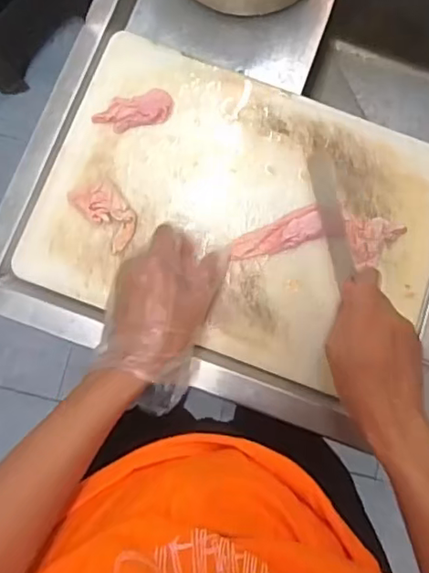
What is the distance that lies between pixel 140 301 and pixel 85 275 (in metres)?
0.132

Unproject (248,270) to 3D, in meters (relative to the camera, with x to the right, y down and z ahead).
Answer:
(0.038, -0.021, 0.627)

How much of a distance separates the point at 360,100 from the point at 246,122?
1.217 feet

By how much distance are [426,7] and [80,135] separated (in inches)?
23.81

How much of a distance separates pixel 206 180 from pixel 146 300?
0.599 ft

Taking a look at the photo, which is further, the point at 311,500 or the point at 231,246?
the point at 231,246

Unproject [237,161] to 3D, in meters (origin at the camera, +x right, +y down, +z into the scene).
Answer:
(0.027, -0.146, 0.636)

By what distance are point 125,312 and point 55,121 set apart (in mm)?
252

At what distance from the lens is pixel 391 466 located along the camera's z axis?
18.69 inches

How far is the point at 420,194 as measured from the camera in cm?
61.9

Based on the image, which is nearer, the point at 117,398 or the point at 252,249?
the point at 117,398

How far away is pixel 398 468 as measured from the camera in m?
0.472

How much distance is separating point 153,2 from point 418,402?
518 millimetres

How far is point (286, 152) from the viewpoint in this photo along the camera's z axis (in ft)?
2.067

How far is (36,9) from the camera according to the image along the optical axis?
130.8 cm

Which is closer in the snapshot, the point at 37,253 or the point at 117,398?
the point at 117,398

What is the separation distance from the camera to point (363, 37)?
2.922ft

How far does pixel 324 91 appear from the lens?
0.923 m

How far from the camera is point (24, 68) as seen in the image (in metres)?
1.419

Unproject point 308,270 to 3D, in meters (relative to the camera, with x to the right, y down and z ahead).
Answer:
(0.103, -0.021, 0.619)

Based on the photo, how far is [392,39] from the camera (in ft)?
2.881
